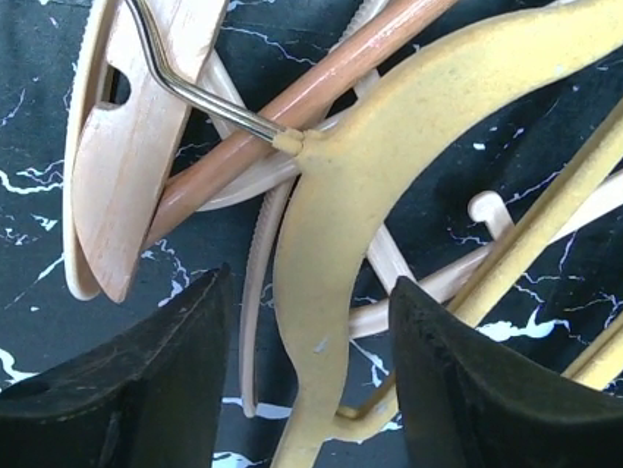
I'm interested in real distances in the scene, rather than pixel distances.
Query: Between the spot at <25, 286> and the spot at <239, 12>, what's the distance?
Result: About 4.1 in.
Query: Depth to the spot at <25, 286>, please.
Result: Maybe 6.8 in.
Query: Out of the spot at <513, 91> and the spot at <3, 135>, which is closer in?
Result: Closer: the spot at <513, 91>
